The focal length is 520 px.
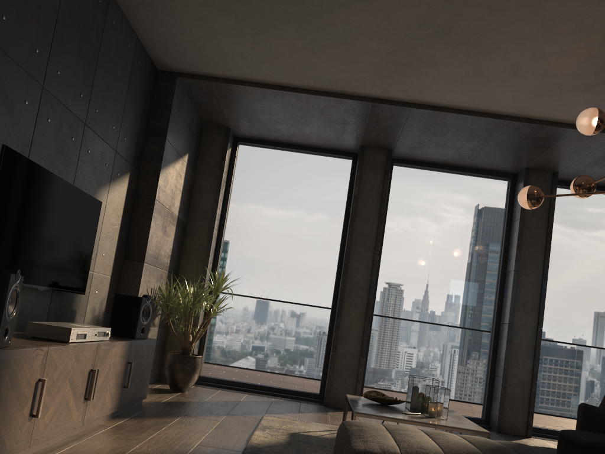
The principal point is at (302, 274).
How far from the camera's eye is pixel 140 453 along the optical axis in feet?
9.67

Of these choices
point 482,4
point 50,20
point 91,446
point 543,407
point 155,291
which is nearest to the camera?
point 91,446

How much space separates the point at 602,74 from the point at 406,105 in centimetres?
160

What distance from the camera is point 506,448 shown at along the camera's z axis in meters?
2.61

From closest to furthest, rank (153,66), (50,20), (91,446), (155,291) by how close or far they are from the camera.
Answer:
(91,446) < (50,20) < (153,66) < (155,291)

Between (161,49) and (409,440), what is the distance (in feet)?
12.8

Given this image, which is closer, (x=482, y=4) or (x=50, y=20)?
(x=50, y=20)

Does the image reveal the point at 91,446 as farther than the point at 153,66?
No

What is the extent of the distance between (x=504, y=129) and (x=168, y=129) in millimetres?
3243

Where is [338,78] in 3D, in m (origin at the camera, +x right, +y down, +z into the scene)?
(0.32, -1.75, 4.64)

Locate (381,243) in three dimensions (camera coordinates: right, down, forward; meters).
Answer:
(0.95, -0.37, 6.21)

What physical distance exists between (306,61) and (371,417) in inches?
116

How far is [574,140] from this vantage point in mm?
5097

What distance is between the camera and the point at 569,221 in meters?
6.23

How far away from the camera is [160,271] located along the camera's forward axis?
17.5 ft

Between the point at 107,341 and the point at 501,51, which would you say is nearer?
the point at 107,341

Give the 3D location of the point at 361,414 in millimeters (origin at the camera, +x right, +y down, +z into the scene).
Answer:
(400, 950, 3546)

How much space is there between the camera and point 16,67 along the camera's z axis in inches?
113

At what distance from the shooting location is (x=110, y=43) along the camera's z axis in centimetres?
394

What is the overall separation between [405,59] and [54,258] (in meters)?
3.02

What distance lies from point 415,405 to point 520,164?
11.1 feet

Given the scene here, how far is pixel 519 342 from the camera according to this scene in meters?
5.84

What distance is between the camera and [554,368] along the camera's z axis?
6059 mm
